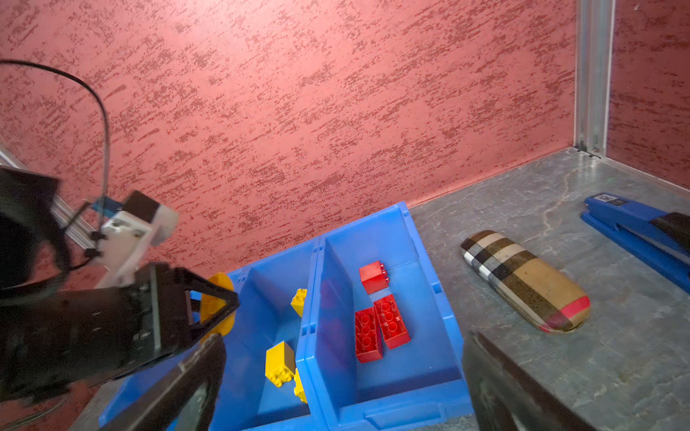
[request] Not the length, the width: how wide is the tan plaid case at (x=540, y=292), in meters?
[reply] 0.064 m
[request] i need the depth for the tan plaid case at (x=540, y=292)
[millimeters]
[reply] 273 mm
